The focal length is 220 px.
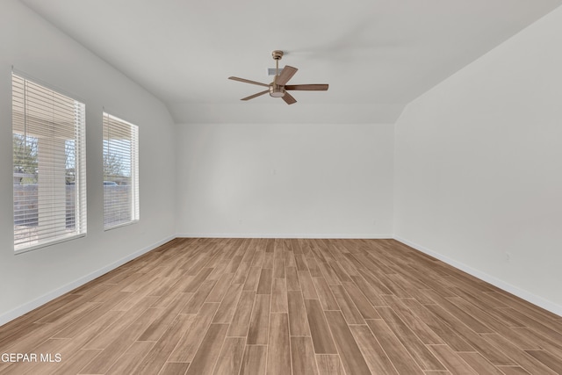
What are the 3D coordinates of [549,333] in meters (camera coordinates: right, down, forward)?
(2.24, 1.22, 1.84)

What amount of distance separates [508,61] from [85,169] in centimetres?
529

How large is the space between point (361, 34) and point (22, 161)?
3.66 meters

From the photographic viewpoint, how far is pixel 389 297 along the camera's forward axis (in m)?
2.42

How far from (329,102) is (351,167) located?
5.31 ft

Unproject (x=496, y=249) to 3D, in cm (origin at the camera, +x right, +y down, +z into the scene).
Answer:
(269, 78, 275)

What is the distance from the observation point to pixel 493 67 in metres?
2.77

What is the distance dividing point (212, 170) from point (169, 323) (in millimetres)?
3779

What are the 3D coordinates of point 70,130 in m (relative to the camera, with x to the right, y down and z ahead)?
(-2.48, -0.67, 2.60)

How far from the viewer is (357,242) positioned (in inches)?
191

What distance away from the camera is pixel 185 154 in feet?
17.2

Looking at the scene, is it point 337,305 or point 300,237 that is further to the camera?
point 300,237

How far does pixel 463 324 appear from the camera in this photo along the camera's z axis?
76.5 inches

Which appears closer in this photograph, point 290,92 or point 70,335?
point 70,335

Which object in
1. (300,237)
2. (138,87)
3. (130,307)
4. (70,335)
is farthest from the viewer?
(300,237)

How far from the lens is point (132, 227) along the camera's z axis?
12.0ft

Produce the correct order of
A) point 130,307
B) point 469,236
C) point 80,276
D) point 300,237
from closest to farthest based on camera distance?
point 130,307 → point 80,276 → point 469,236 → point 300,237

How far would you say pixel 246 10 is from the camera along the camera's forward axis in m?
2.13

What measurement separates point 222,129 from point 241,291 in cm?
386

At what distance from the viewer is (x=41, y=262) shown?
2215 millimetres

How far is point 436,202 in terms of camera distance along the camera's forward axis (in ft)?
12.4

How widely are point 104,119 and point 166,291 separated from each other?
8.26 feet

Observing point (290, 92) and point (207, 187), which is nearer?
point (290, 92)
